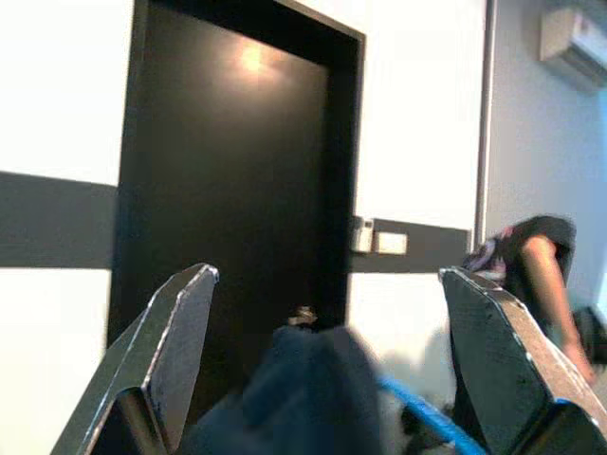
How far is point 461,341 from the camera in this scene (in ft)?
0.319

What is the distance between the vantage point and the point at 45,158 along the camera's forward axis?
0.866 m

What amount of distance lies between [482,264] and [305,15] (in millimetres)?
993

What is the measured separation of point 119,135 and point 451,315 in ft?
3.278

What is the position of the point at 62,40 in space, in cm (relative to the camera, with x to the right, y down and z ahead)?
(-55.4, -42.4, 88.6)

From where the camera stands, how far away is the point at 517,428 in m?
0.074

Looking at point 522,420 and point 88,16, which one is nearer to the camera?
point 522,420

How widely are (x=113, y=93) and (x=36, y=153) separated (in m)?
0.222

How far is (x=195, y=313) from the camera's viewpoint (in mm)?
94

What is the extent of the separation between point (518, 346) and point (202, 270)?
7.7 cm

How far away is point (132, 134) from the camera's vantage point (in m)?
0.965

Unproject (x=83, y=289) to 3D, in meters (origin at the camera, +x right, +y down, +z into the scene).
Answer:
(-0.516, 0.154, 0.904)

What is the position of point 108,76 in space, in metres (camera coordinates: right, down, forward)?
(-0.470, -0.359, 0.929)

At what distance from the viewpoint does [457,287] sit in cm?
10.3

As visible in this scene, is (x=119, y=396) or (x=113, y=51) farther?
(x=113, y=51)

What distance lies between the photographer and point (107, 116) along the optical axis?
92.8 cm

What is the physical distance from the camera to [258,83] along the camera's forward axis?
1.191m

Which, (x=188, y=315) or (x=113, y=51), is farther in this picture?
(x=113, y=51)

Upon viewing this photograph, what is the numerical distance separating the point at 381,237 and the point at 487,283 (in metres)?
1.323

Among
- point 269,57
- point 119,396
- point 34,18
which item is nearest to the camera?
point 119,396

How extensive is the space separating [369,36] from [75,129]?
1.009 m

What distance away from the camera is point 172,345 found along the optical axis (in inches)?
3.05

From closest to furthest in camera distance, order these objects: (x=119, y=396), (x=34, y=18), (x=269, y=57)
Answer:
(x=119, y=396) → (x=34, y=18) → (x=269, y=57)
